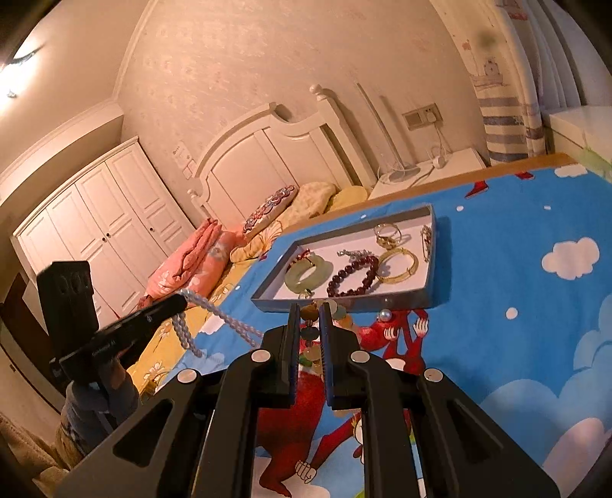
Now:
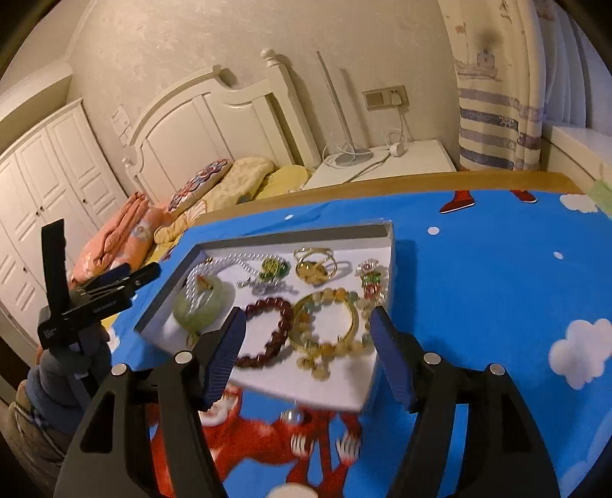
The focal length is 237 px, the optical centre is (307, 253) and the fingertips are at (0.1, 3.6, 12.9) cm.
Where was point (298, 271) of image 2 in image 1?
[378, 241]
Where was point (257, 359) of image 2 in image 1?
[358, 290]
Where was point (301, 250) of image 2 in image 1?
[378, 227]
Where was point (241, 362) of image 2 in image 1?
[348, 293]
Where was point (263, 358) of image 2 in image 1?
[362, 289]
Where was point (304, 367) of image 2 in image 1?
[389, 284]
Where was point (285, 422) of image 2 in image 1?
[379, 322]
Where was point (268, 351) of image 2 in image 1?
[365, 283]
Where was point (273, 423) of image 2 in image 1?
[371, 326]
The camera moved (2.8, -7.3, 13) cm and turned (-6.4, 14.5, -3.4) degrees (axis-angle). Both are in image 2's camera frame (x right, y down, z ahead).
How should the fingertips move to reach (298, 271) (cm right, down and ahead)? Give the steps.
Same point in image 1: (378, 241)
Lens distortion: small
Corrected for the turn = (378, 241) rotated by (6.4, -14.5, 3.4) degrees = (318, 218)
Disparity in y = 218 − 271 = -53 px
Pixels from centre = 218 − 253 = -35 px
Depth = (focal length × move down − pixels from centre × move ahead) / disparity = (237 × (-7.3) − (-35) × 13) / (-53) = (-1730.1 − (-455)) / (-53) = -1275.1 / (-53) = 24.1 cm
Right of the camera = (x − centre x) × depth / focal length = (298 − 307) × 24.1 / 237 = -0.9 cm
Down from the camera = (y − centre y) × depth / focal length = (271 − 253) × 24.1 / 237 = 1.8 cm
From the fingertips = (right, down, depth) − fingertips = (-0.9, 1.8, 24.1) − (0.1, 3.6, 12.9) = (-1.0, -1.8, 11.2) cm
If I closed now, would that point be between the fingertips? no
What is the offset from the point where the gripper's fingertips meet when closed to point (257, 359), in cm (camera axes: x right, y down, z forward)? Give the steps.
Same point in image 1: (358, 290)
Lens distortion: too large to triangulate
Depth ≈ 17.9 cm
Right of the camera ≈ -4.2 cm
Down from the camera ≈ 8.7 cm
From the fingertips = (right, down, depth) − fingertips = (-4.2, 8.7, 17.9) − (0.1, 3.6, 12.9) = (-4.3, 5.1, 5.0) cm
If I closed now, would that point be between the fingertips? no
